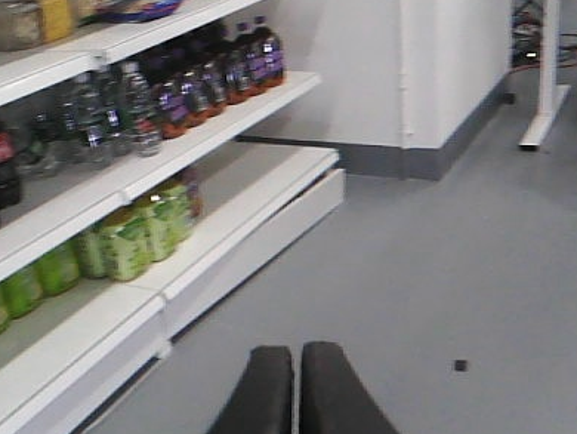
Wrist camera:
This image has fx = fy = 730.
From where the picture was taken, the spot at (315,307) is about 185.2 cm away.
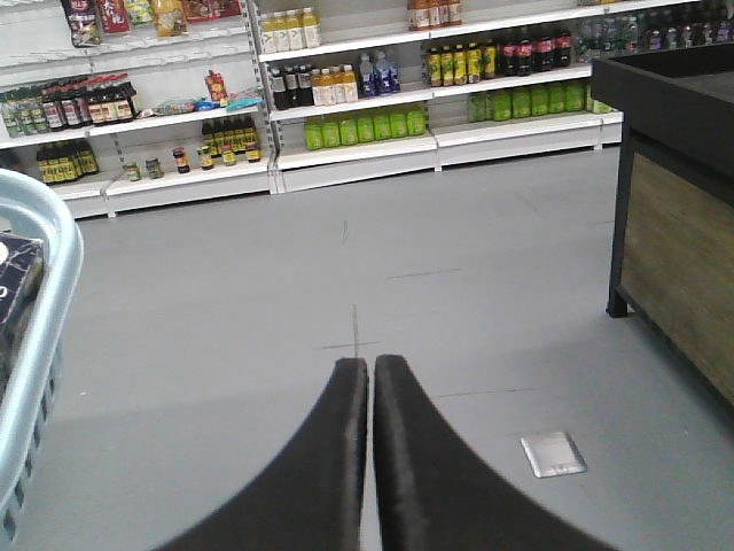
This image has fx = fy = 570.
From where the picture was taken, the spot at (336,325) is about 197.5 cm away.
